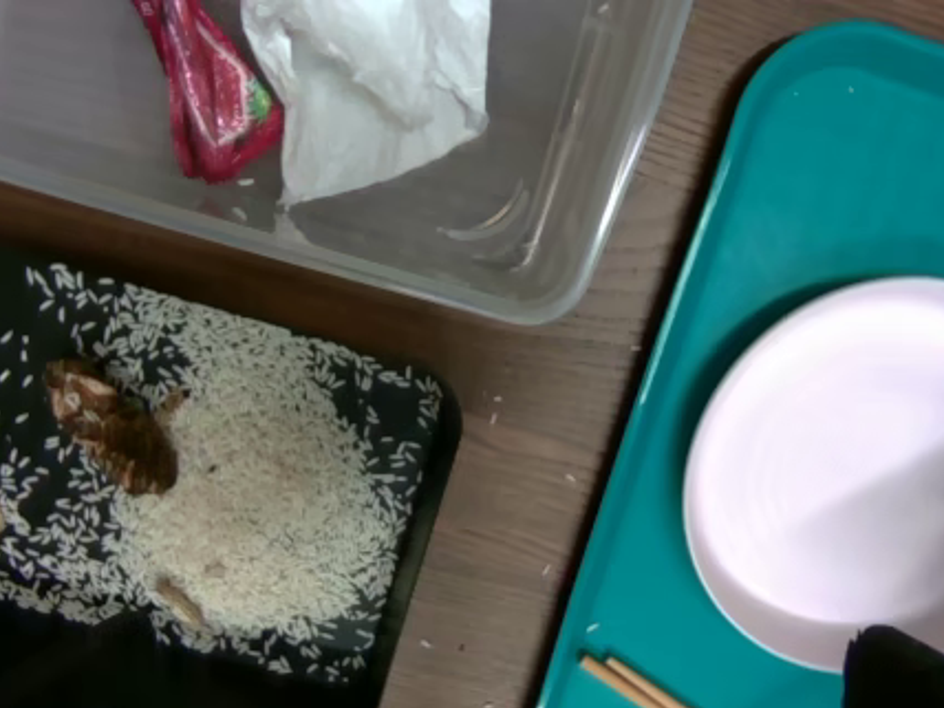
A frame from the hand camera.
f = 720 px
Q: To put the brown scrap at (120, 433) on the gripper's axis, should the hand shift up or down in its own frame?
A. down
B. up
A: A
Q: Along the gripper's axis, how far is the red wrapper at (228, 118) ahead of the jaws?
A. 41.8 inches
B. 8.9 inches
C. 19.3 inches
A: B
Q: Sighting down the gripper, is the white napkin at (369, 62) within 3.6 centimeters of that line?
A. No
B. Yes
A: A
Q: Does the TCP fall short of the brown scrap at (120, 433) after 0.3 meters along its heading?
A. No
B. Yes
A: A
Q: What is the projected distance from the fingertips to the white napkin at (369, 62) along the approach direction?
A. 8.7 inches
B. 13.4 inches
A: A
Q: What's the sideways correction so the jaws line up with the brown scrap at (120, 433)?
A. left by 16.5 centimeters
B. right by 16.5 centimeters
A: A
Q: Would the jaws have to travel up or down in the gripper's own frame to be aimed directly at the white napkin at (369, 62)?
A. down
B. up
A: B
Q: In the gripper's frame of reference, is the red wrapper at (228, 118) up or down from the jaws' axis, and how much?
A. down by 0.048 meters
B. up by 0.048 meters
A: B
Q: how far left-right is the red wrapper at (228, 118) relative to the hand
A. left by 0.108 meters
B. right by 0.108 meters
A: A
